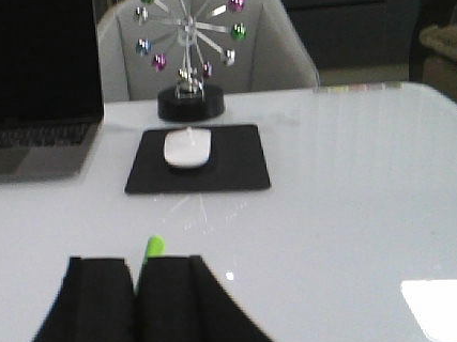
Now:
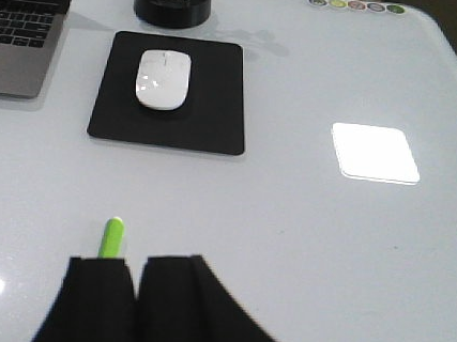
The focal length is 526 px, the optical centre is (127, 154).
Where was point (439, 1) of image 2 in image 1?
hidden
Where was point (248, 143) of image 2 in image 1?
[274, 181]
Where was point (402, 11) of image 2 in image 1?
[400, 85]
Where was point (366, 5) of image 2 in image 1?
[365, 87]
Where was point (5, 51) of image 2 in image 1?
[49, 150]
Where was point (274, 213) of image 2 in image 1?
[306, 224]
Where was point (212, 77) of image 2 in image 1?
[233, 145]
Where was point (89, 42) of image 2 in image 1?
[121, 139]
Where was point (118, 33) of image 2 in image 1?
[145, 131]
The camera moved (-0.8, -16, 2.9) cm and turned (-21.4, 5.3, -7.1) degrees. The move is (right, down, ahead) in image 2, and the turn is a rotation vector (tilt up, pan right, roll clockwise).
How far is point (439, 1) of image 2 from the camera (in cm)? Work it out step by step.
In image 1: hidden, so can't triangulate
Estimated depth ≈ 135.6 cm
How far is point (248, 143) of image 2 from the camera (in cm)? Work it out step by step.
In image 1: (274, 181)
Lens distortion: small
Corrected for the turn = (274, 181) rotated by (21.4, -5.3, 7.1) degrees = (236, -4)
Shift in y = -4 - 143 = -147 px
Pixels from centre = -4 - 154 = -158 px
Depth = (focal length × move down - pixels from centre × move ahead) / shift = (526 × (-16) - (-158) × 2.9) / (-147) = (-8416 - (-458.2)) / (-147) = -7957.8 / (-147) = 54.1 cm
